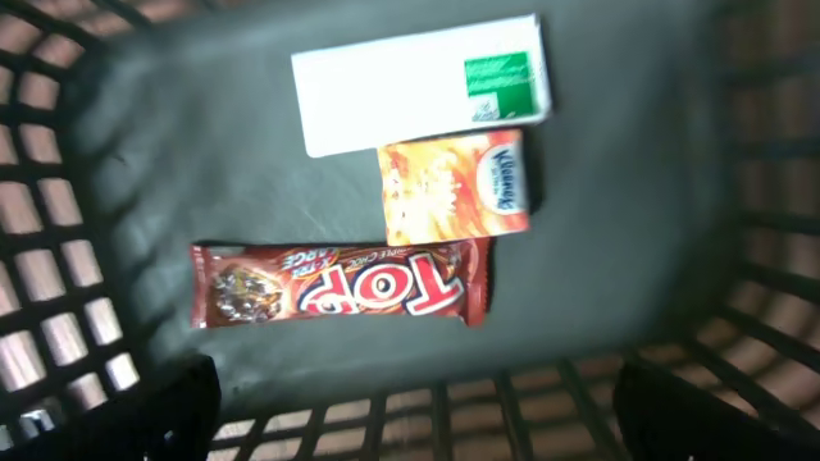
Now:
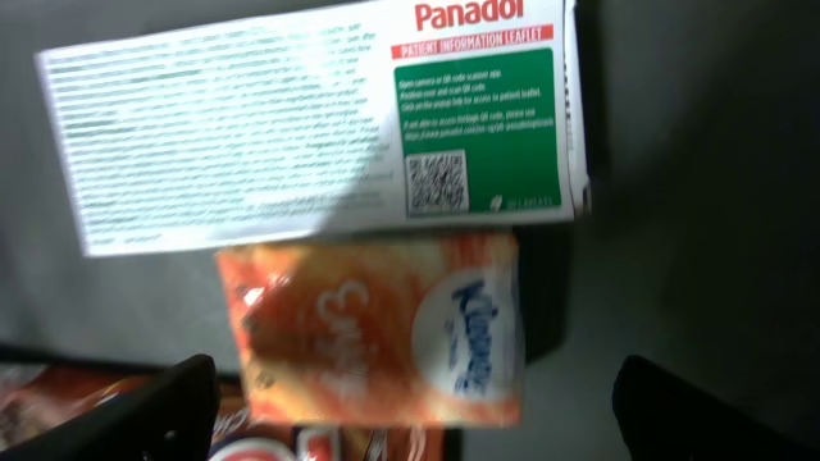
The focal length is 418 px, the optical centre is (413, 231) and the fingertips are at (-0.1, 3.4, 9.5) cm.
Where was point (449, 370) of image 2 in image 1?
[494, 197]
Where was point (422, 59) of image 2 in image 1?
[475, 55]
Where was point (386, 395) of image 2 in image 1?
[463, 214]
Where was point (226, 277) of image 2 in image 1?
[383, 158]
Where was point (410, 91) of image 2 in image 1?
[470, 69]
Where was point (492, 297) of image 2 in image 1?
[512, 156]
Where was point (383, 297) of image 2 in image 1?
[462, 160]
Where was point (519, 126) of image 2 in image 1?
[518, 80]
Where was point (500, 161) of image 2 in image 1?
[510, 96]
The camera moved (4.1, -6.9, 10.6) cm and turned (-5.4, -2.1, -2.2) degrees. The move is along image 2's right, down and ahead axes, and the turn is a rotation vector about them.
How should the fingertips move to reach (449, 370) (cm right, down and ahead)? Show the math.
Same point in image 1: (494, 197)
Lens distortion: small
Without the rotation = (494, 197) rotated by (5.4, 2.1, 2.2) degrees = (513, 160)
Shift in y = 160 - 370 = -210 px
Pixels from centre = 160 - 231 = -71 px
Depth = (focal length * move down - pixels from centre * move ahead) / shift = (418 * (-6.9) - (-71) * 10.6) / (-210) = (-2884.2 - (-752.6)) / (-210) = -2131.6 / (-210) = 10.2 cm
Right of the camera = (x - centre x) * depth / focal length = (449 - 413) * 10.2 / 418 = 0.9 cm
Down from the camera = (y - centre y) * depth / focal length = (370 - 231) * 10.2 / 418 = 3.4 cm
From the fingertips = (right, down, depth) - fingertips = (0.9, 3.4, 10.2) - (-0.1, 3.4, 9.5) = (1.0, 0.0, 0.7) cm
Would closing now pinch that exact spot? maybe
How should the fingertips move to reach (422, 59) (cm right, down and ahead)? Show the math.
Same point in image 1: (475, 55)
Lens distortion: small
Without the rotation = (475, 55) rotated by (5.4, 2.1, 2.2) degrees = (502, 8)
Shift in x = 502 - 422 = 80 px
Pixels from centre = 502 - 413 = 89 px
Depth = (focal length * move right - pixels from centre * move ahead) / shift = (418 * 4.1 - 89 * 10.6) / 80 = (1713.8 - 943.4) / 80 = 770.4 / 80 = 9.6 cm
Right of the camera = (x - centre x) * depth / focal length = (422 - 413) * 9.6 / 418 = 0.2 cm
Down from the camera = (y - centre y) * depth / focal length = (59 - 231) * 9.6 / 418 = -4.0 cm
From the fingertips = (right, down, depth) - fingertips = (0.2, -4.0, 9.6) - (-0.1, 3.4, 9.5) = (0.3, -7.4, 0.1) cm
Would closing now pinch that exact spot? no
